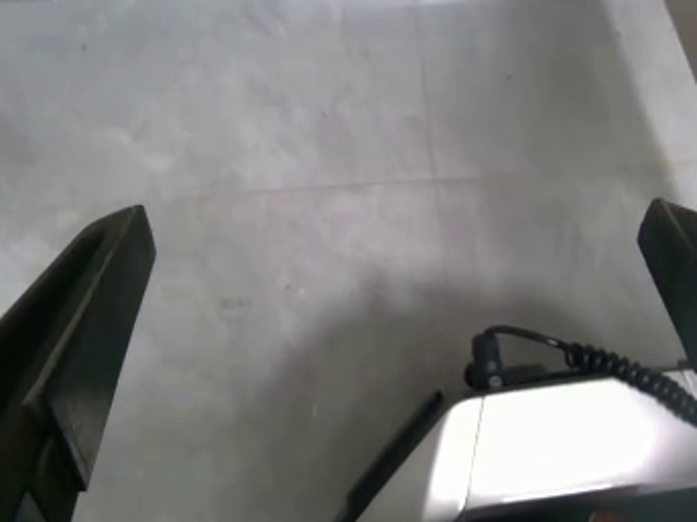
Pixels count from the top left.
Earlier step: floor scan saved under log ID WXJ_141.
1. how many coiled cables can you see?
There is one coiled cable.
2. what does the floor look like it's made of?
Smooth tiles, maybe ceramic or stone
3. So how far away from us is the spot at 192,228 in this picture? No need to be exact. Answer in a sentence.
By my estimate, the spot at 192,228 is 0.81 m from the camera.
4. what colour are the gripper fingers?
The gripper fingers are black.
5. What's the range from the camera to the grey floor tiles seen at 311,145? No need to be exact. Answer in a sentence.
In camera coordinates, the grey floor tiles seen at 311,145 have a depth of 0.83 m.
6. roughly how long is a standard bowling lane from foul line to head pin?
About 18 m (60 ft)
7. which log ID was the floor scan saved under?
The floor scan was saved under log ID WXJ_141.
